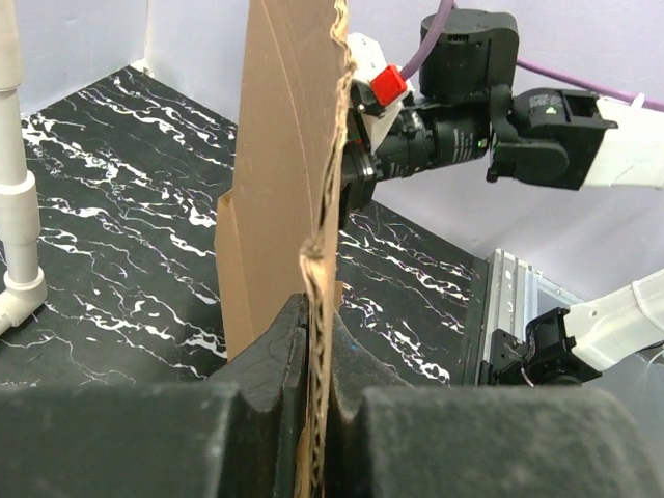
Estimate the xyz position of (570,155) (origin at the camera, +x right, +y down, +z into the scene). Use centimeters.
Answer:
(18.2, -7.2, 34.7)

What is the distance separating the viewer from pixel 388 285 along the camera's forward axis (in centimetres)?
67.8

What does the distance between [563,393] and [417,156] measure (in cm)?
34.6

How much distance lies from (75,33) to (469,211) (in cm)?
68.6

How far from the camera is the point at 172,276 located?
1.788 feet

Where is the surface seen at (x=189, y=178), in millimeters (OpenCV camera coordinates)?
(-213, -104, 663)

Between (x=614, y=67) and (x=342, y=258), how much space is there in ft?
1.448

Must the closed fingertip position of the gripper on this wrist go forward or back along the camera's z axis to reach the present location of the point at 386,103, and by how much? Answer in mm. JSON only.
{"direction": "forward", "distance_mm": 151}

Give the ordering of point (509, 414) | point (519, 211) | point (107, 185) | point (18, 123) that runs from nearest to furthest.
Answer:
1. point (509, 414)
2. point (18, 123)
3. point (107, 185)
4. point (519, 211)

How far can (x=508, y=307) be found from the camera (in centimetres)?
74.7

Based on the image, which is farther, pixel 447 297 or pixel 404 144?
pixel 447 297

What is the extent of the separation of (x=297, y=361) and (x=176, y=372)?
42.7 centimetres

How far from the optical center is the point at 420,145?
36.2cm

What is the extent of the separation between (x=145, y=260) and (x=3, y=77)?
30.0 centimetres

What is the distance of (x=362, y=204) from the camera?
0.385 meters

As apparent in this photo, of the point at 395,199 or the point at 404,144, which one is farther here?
the point at 395,199

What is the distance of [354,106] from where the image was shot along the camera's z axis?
30.2 centimetres

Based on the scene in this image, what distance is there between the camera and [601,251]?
2.527 feet

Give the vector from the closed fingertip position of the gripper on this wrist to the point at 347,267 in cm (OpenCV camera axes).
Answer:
(2.9, 0.8, 52.0)

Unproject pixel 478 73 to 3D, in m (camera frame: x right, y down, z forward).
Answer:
(0.108, -0.129, 0.332)

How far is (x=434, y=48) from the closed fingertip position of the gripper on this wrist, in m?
0.249

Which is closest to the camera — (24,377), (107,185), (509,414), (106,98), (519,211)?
(509,414)

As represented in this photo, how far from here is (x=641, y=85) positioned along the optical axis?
23.42 inches

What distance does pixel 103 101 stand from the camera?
2.289 feet

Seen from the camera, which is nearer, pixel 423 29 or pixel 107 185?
pixel 423 29

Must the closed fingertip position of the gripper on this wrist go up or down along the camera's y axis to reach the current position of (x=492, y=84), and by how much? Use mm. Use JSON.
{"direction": "up", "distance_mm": 143}

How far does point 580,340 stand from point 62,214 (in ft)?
2.061
